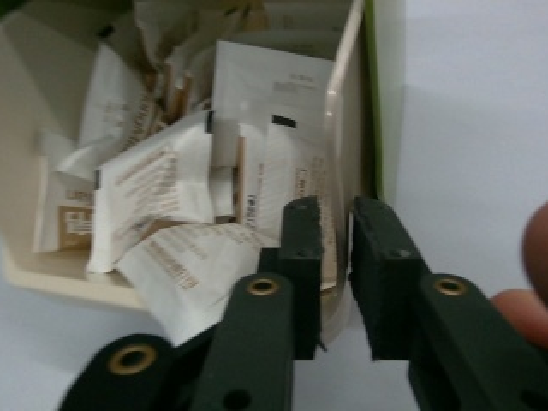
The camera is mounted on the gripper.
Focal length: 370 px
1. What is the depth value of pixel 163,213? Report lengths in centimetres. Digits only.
12.9
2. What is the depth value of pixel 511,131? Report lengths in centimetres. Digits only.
19.5
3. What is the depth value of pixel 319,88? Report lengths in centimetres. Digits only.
13.5
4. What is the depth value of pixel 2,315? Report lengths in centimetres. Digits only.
21.5
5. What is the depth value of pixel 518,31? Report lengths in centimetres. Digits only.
24.5
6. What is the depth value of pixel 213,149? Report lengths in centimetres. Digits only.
13.5
